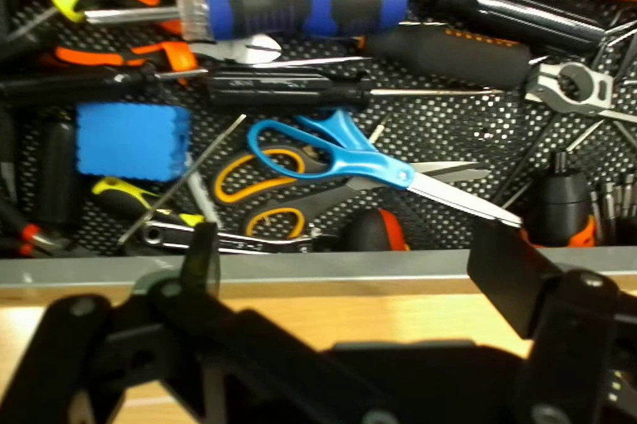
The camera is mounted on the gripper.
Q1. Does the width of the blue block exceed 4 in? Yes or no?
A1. no

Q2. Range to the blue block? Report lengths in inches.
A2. The distance between the lens and the blue block is 11.5 in.

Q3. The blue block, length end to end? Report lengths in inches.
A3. Lengthwise, the blue block comes in at around 2.8 in.

